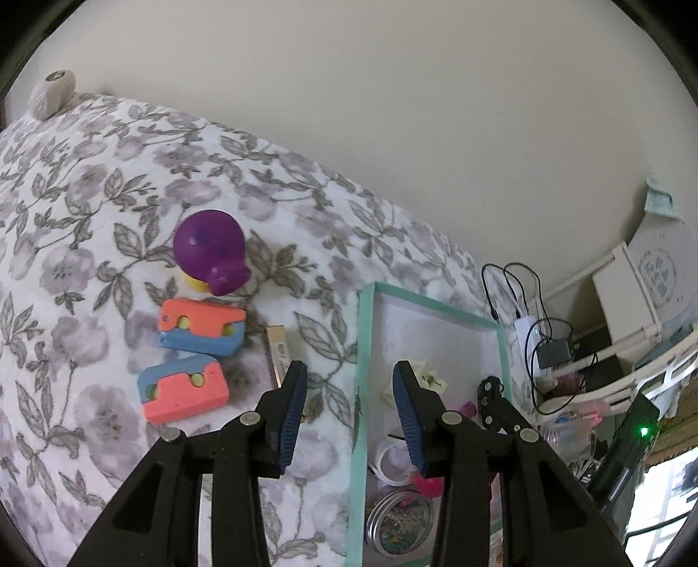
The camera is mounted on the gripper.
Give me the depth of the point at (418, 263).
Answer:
35.8 cm
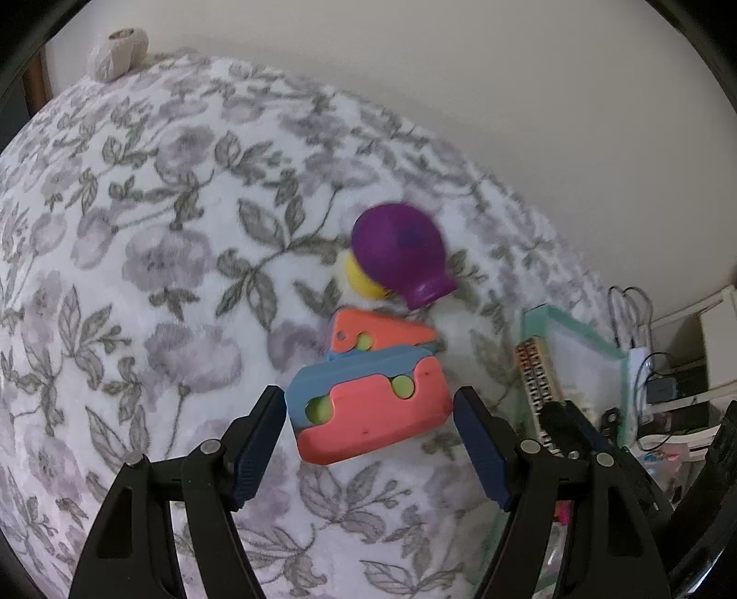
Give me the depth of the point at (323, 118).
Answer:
25.1 cm
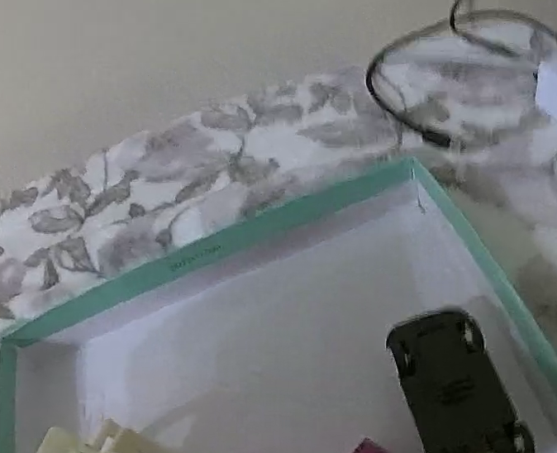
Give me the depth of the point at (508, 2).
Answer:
37.6 cm
